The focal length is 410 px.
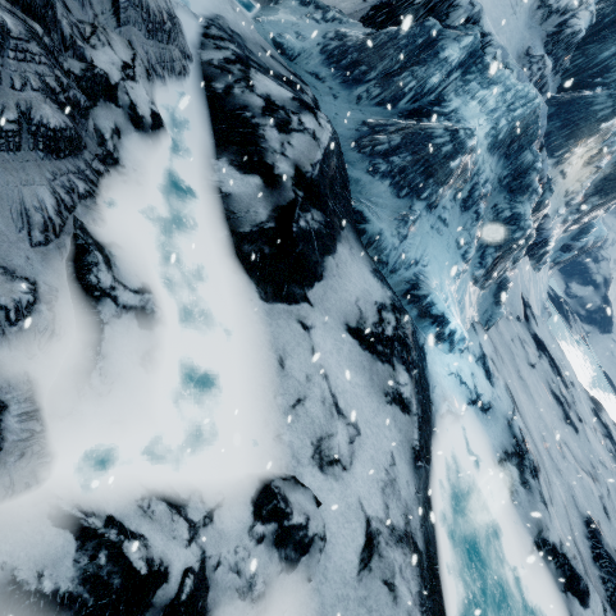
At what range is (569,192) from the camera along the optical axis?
25.7m

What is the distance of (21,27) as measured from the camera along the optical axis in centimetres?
379

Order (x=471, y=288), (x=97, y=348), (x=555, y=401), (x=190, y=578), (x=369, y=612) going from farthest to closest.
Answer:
(x=555, y=401) > (x=471, y=288) > (x=369, y=612) > (x=97, y=348) > (x=190, y=578)

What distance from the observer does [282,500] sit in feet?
17.1

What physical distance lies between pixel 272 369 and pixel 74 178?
363 cm

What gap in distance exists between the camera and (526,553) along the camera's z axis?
10584 millimetres

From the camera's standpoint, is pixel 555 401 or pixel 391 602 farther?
pixel 555 401

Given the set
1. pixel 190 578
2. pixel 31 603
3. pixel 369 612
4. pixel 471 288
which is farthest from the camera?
pixel 471 288

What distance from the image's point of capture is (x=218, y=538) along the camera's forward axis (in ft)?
14.6

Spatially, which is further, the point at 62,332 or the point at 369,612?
the point at 369,612

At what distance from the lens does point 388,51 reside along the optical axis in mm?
12194

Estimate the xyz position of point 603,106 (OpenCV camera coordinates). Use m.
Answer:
(16.02, -11.00, 22.14)

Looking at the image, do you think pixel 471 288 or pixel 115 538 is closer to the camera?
pixel 115 538

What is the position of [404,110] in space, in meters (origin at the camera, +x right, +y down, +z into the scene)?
(2.98, -6.20, 12.48)

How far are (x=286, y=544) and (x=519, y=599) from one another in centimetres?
752

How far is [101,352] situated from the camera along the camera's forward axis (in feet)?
14.0

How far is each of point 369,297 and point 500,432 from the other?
6846mm

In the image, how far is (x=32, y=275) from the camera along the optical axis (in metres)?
3.95

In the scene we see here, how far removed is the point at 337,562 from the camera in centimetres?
550

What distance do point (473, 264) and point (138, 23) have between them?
11720mm

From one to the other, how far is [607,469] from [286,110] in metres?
23.0

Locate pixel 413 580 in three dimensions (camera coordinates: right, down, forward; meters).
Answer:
(1.46, 3.79, 6.17)

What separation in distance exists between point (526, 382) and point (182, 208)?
15747 millimetres
